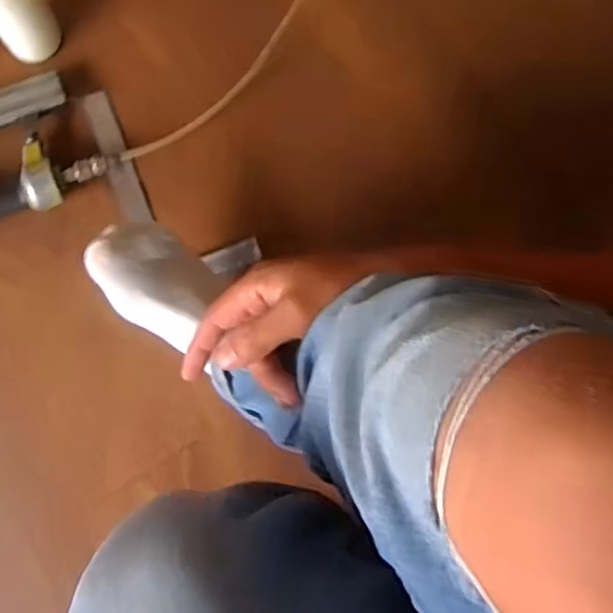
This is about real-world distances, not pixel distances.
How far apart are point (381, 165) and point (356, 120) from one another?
68 mm

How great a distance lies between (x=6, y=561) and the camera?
0.650 metres

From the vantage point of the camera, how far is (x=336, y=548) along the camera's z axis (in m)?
0.327

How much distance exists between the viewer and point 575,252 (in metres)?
0.788

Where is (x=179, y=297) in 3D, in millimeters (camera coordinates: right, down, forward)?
(-118, -11, 575)

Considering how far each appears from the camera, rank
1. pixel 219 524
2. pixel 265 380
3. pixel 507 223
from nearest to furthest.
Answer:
pixel 219 524, pixel 265 380, pixel 507 223

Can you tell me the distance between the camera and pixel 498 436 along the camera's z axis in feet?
0.720

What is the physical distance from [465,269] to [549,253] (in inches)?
3.82

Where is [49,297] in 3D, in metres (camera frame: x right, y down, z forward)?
(-0.279, -0.011, 0.657)

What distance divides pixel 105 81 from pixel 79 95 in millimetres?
35

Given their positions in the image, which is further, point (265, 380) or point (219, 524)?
point (265, 380)

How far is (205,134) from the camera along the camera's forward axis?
28.39 inches

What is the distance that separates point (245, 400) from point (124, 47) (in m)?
0.427

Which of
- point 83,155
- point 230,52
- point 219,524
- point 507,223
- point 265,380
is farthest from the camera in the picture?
point 507,223

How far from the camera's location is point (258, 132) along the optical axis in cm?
76.6

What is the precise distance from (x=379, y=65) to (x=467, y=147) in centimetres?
15.3

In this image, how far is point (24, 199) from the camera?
2.009 ft

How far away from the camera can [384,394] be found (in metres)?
0.277

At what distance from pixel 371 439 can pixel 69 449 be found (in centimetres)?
47.6

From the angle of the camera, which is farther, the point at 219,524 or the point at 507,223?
the point at 507,223

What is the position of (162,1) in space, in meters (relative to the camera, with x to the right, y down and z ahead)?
(-0.172, -0.369, 0.685)

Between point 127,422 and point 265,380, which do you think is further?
point 127,422

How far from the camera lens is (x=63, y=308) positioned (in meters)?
0.661
